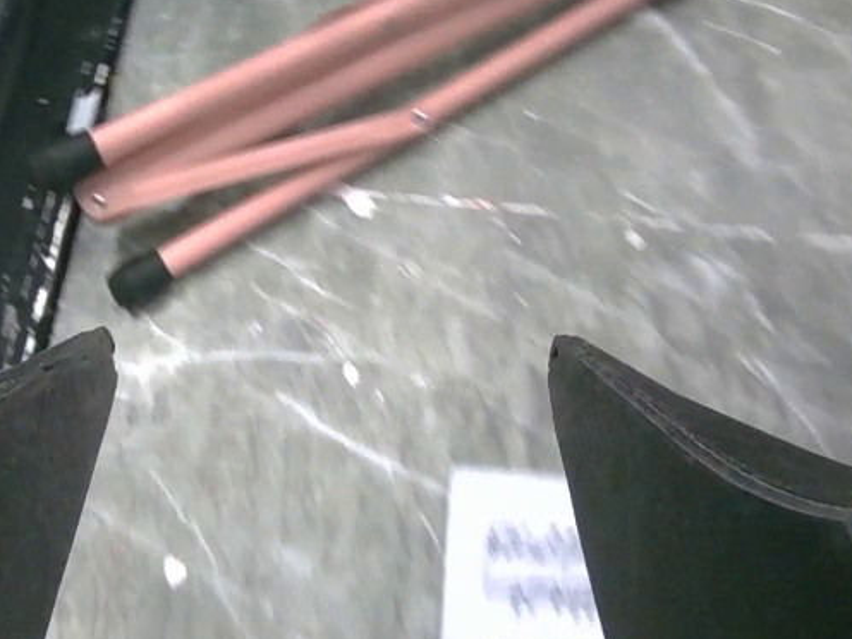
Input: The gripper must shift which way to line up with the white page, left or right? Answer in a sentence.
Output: Relative to my fingers, the white page is on my right.
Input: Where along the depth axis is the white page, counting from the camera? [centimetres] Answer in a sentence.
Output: The depth of the white page is 28.8 centimeters.
